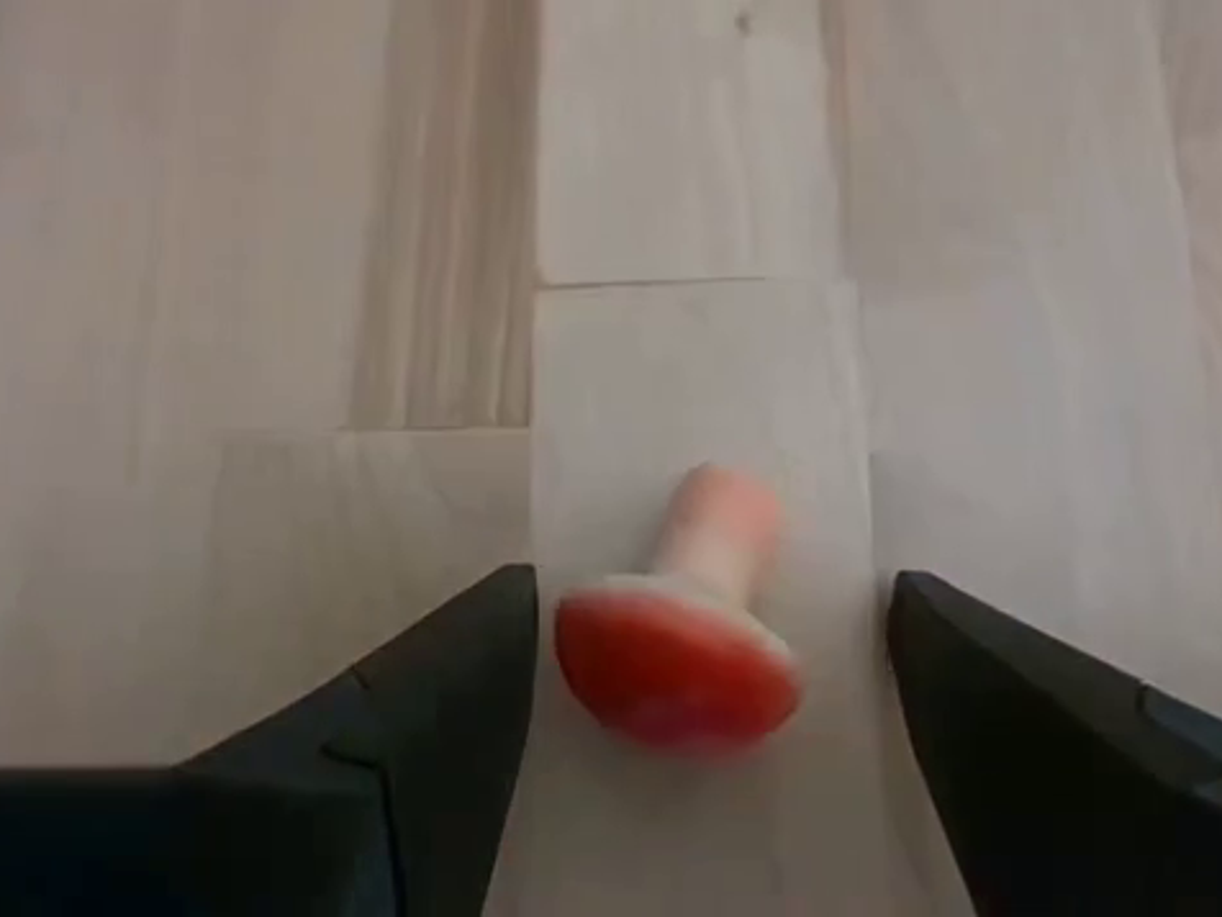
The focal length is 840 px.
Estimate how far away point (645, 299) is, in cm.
11.9
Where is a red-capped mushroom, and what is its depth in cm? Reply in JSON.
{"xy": [679, 669], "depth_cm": 8.8}
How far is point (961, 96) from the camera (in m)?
0.121
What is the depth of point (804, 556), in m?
0.110
